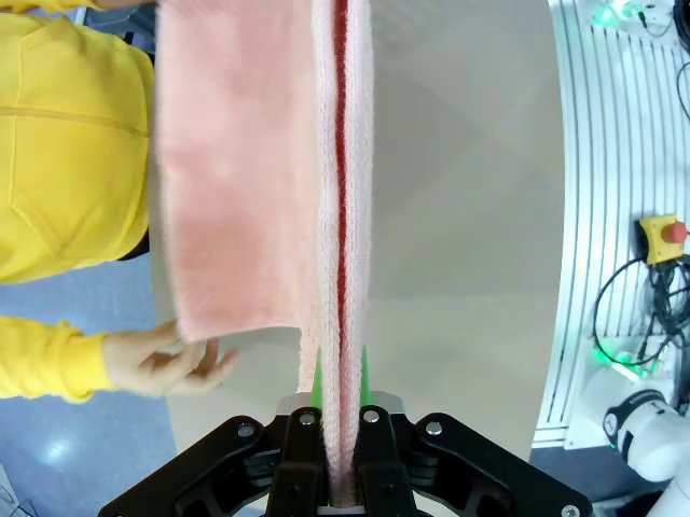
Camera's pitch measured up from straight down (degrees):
11
